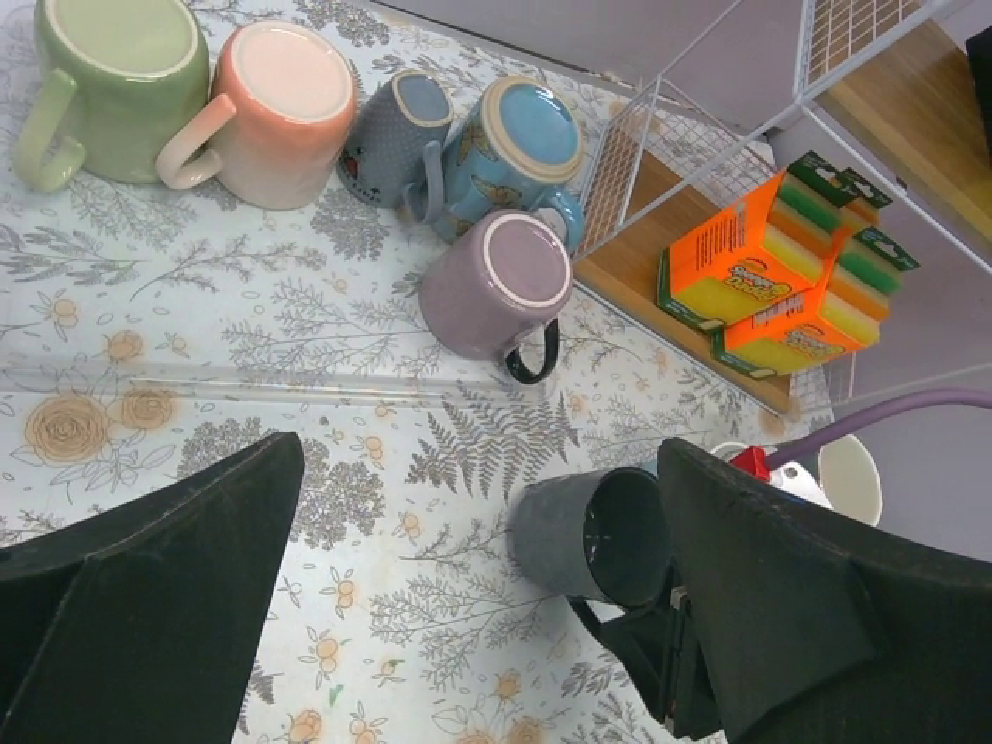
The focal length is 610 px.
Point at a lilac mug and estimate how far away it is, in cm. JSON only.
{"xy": [501, 285], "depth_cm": 40.1}
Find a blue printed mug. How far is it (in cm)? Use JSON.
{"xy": [515, 154], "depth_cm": 40.2}
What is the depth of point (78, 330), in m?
0.35
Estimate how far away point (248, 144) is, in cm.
36.8
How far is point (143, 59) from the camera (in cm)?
32.2
